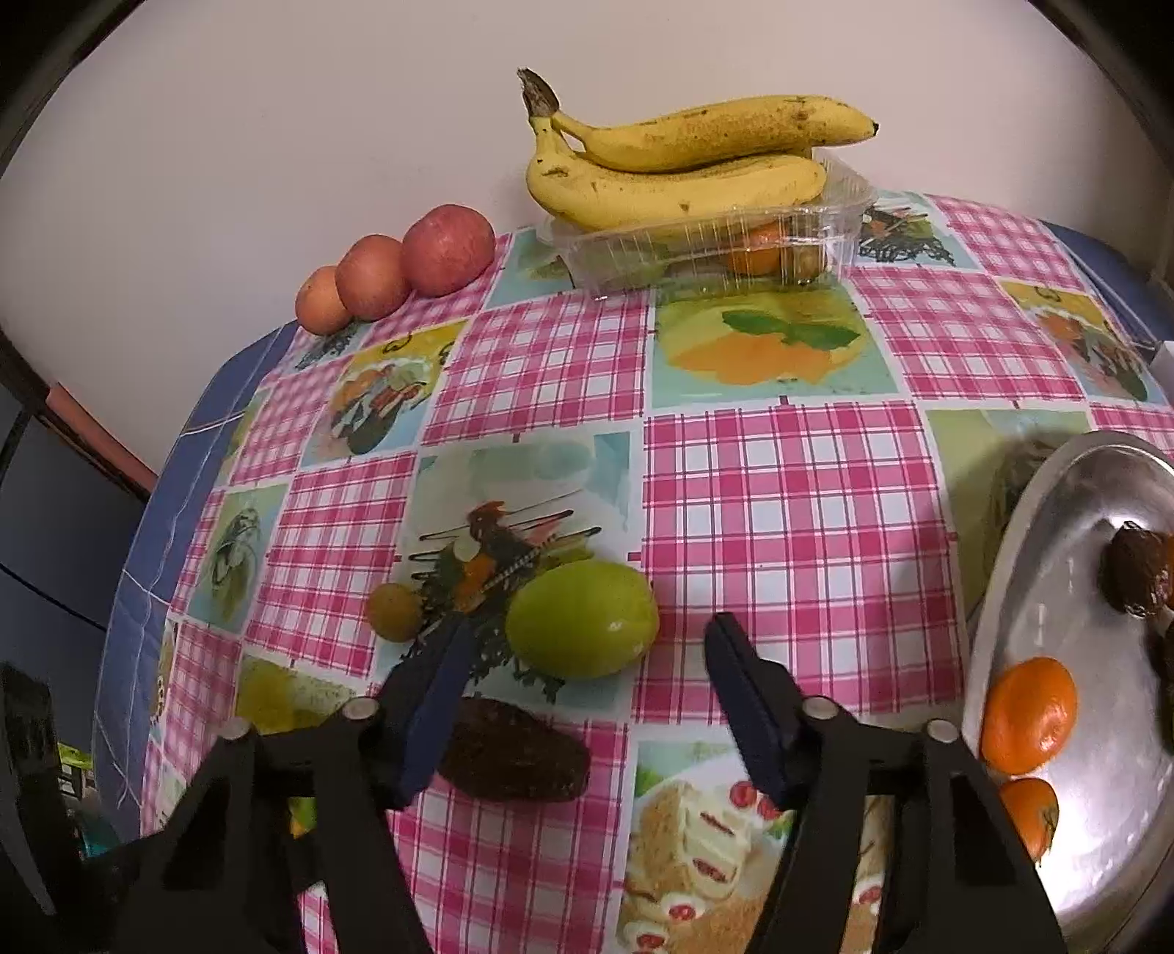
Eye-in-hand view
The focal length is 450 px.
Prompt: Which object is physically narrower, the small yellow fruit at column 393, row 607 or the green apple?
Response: the small yellow fruit

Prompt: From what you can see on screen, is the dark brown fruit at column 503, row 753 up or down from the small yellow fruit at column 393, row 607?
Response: down

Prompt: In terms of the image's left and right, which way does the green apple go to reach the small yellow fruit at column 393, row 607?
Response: left

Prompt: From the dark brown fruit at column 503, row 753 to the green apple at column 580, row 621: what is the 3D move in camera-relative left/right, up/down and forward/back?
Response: right: 2.4 centimetres / up: 4.3 centimetres / forward: 0.7 centimetres

